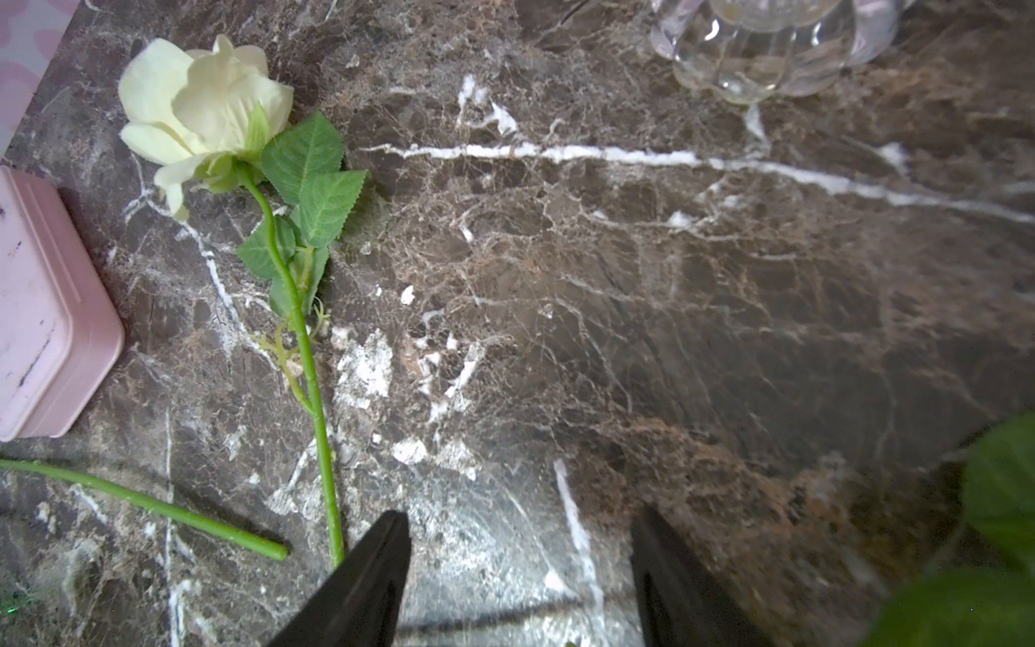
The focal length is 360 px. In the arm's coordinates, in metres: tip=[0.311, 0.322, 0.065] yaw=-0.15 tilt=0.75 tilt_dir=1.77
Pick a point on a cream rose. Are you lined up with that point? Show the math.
Cream rose: pixel (206, 109)
Spot straight below the gripper: (556, 491)
Gap right in the picture ≈ -0.162 m
Gap up in the picture ≈ 0.165 m
Picture right, in the arm's axes = (cos(yaw), sin(yaw)) = (cos(-0.15), sin(-0.15)) = (0.989, -0.149)
Picture up, in the arm's axes = (-sin(yaw), cos(yaw)) = (0.149, 0.989)
Move = gap right × picture right + gap up × picture up = -0.162 × (0.989, -0.149) + 0.165 × (0.149, 0.989) = (-0.136, 0.187) m
Target = tip + move = (0.311, 0.322) + (-0.136, 0.187) = (0.175, 0.509) m
Length of the move = √((-0.136)² + 0.187²) = 0.231 m
Lined up (within 0.02 m)? 0.231 ≥ 0.02, so no
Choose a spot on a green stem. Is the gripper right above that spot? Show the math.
Green stem: pixel (275, 551)
Spot straight below the gripper: (556, 491)
Gap right in the picture ≈ -0.138 m
Gap up in the picture ≈ -0.033 m
Picture right, in the arm's axes = (cos(yaw), sin(yaw)) = (cos(-0.15), sin(-0.15)) = (0.989, -0.149)
Picture up, in the arm's axes = (-sin(yaw), cos(yaw)) = (0.149, 0.989)
Move = gap right × picture right + gap up × picture up = -0.138 × (0.989, -0.149) + (-0.033) × (0.149, 0.989) = (-0.141, -0.012) m
Target = tip + move = (0.311, 0.322) + (-0.141, -0.012) = (0.170, 0.310) m
Length of the move = √((-0.141)² + (-0.012)²) = 0.142 m
Lined up (within 0.02 m)? 0.142 ≥ 0.02, so no
